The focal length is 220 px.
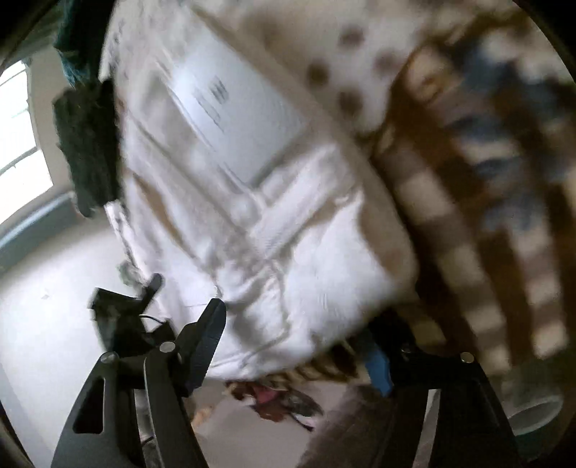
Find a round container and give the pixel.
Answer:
(536, 414)

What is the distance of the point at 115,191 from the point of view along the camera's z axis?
18.83 inches

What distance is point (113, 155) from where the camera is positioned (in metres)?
0.39

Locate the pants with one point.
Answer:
(288, 252)

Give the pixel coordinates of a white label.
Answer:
(234, 104)

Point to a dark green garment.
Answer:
[86,144]

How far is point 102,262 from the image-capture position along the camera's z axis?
6.840ft

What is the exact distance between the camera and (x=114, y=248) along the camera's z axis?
2.23m
